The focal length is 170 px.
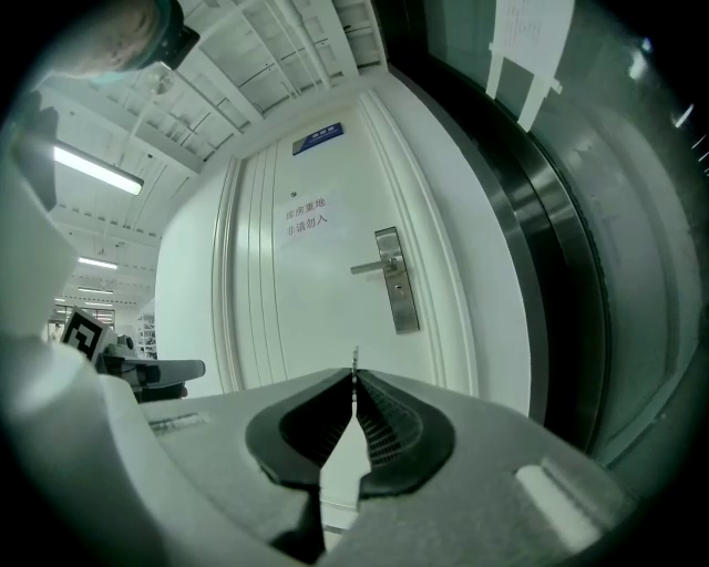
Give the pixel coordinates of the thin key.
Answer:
(356,357)

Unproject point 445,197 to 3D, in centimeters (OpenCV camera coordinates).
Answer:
(28.2, -26.1, 45.1)

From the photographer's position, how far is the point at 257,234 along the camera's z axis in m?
0.73

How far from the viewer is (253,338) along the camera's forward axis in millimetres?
653

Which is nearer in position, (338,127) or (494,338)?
(494,338)

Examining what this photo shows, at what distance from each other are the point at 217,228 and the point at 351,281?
861 mm

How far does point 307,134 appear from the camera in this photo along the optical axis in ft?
2.46

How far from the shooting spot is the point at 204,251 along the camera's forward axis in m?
0.81

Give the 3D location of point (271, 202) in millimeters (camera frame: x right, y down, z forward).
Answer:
(-412, -393, 733)

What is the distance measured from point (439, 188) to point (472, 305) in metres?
0.37

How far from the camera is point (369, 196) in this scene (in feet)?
1.88

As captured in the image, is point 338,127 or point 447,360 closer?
point 447,360

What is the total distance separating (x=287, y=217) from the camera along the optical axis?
2.232ft

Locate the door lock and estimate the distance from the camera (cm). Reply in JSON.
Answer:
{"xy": [396, 279], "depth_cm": 49.7}

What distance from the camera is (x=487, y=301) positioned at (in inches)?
14.94

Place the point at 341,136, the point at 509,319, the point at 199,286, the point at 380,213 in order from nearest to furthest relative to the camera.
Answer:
the point at 509,319
the point at 380,213
the point at 341,136
the point at 199,286

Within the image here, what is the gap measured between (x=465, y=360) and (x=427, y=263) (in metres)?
0.28

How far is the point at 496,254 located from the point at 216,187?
1623mm

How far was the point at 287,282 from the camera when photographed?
0.63m
